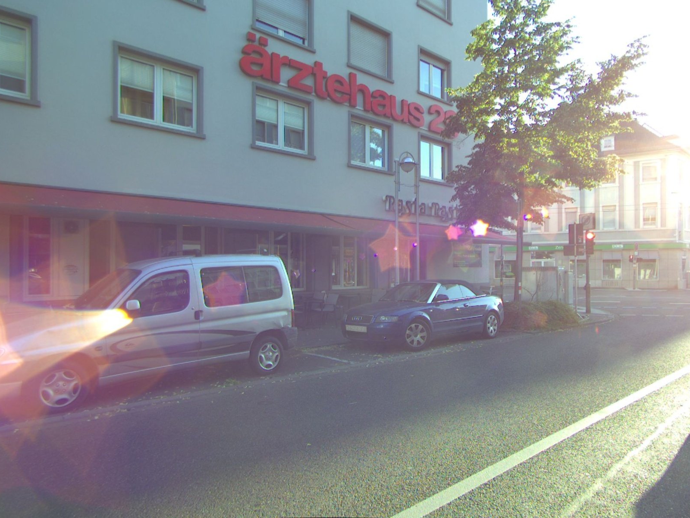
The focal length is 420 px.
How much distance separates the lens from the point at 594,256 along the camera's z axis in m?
38.7

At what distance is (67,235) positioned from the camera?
28.5ft

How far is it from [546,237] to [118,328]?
41.6 m

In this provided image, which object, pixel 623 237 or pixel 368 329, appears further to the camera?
pixel 623 237

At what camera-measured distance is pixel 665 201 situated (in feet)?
120

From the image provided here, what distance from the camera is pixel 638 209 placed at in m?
37.5

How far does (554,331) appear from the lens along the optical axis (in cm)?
1065

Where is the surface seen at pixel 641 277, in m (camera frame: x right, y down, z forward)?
(25.42, 1.53, 37.22)

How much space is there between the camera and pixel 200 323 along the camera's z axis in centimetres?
567

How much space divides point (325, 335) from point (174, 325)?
488cm

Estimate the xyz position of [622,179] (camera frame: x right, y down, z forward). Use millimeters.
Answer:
(24166, -6668, 37948)

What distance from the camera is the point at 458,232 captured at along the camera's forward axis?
1447cm

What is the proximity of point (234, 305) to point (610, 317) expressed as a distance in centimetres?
1291

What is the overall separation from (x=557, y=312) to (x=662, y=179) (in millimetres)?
32950

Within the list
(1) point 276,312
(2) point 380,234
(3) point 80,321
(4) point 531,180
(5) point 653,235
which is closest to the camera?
(3) point 80,321

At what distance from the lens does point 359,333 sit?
841cm

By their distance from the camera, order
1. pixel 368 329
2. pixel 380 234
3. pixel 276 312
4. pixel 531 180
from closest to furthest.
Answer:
pixel 276 312 → pixel 368 329 → pixel 380 234 → pixel 531 180

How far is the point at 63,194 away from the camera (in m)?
7.76

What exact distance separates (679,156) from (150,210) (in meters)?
45.3

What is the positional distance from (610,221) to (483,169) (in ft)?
103

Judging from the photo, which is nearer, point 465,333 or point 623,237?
point 465,333

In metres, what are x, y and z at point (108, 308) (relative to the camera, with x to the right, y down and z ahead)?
(-2.80, 0.57, 4.93)

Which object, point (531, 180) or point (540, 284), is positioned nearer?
point (531, 180)
